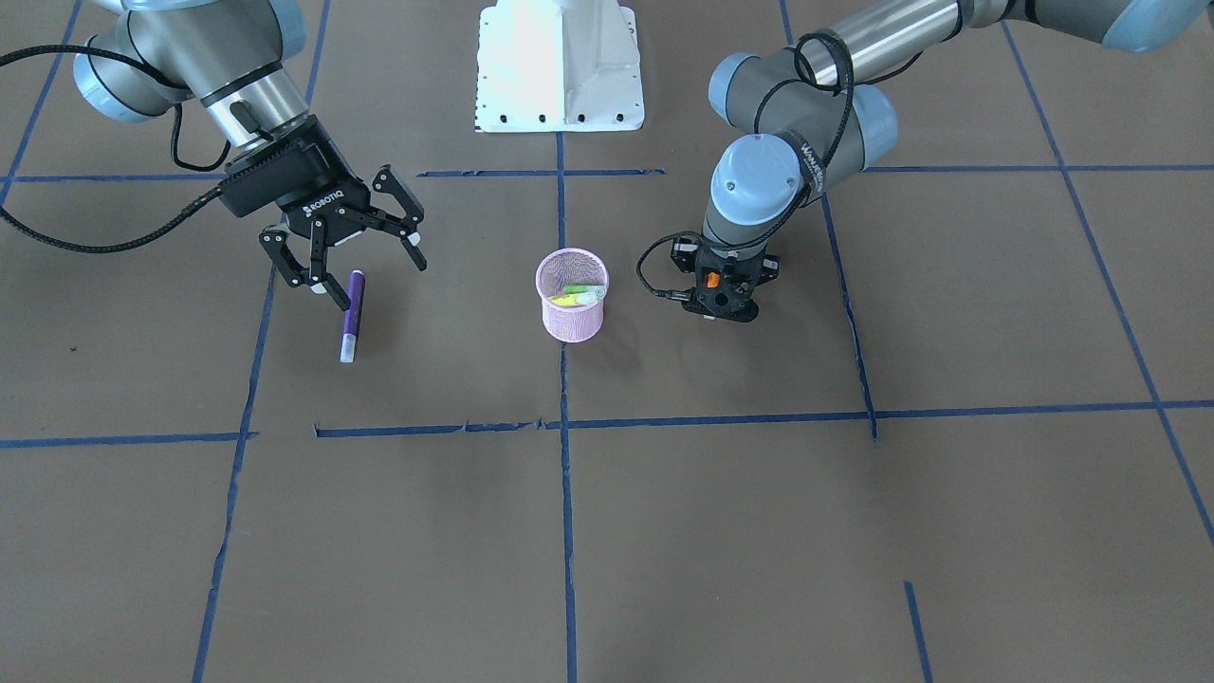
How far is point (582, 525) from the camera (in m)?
0.783
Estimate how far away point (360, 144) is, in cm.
100.5
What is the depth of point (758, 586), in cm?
76.3
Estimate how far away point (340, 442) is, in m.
0.814
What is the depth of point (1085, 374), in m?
0.892
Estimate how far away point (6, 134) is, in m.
0.975
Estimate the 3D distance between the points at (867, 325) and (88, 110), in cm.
121.4
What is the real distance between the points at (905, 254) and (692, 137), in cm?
36.7
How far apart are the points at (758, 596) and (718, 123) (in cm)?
71.1
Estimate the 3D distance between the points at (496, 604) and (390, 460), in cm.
21.8
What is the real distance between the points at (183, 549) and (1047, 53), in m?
1.513
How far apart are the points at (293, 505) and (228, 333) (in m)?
0.257
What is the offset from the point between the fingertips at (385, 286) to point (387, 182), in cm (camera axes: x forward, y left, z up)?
-5.5, -2.1, 9.4
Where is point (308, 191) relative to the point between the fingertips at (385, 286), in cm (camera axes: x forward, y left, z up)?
-9.1, 3.7, 7.7
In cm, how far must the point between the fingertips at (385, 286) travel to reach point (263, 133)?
18.2
